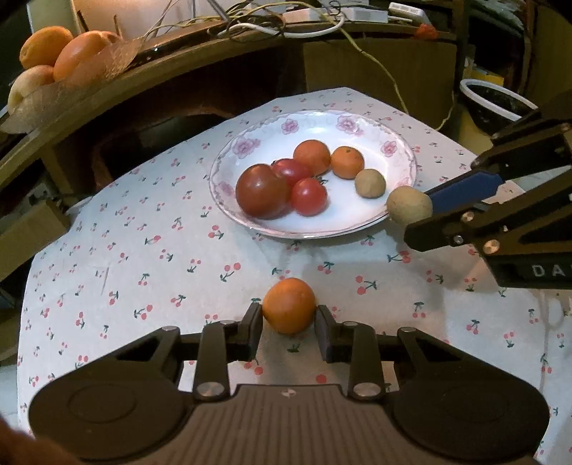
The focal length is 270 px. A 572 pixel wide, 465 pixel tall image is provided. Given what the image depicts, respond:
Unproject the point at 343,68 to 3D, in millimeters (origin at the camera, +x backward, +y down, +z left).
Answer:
(-367, -300, -93)

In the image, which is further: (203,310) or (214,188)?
(214,188)

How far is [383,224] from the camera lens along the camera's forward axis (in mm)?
207

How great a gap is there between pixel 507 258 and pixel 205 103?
0.411 meters

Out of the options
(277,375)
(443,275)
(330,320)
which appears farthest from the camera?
(443,275)

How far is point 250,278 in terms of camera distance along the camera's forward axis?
194 mm

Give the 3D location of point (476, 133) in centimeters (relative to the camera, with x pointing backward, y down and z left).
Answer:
(-45.5, -26.1, -43.3)

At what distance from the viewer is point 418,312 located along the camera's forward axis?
15.9cm

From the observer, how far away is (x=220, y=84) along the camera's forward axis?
0.385 metres

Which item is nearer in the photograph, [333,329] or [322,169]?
[333,329]

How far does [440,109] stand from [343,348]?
667 mm

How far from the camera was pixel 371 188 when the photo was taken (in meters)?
0.203

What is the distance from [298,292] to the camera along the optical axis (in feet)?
0.482

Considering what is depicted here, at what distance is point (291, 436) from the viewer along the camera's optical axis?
42 mm

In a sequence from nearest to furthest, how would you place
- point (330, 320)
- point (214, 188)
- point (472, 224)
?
point (472, 224), point (330, 320), point (214, 188)

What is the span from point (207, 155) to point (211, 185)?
11.5 centimetres

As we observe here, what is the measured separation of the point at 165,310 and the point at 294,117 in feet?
0.770

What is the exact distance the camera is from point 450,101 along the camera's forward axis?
0.514 metres

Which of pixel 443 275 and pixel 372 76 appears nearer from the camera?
pixel 443 275

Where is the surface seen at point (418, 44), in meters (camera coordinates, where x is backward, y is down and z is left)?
(-0.375, -0.415, -0.267)

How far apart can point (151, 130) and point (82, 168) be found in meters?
0.130

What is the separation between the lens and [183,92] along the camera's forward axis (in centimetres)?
35.8

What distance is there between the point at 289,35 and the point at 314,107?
0.114m
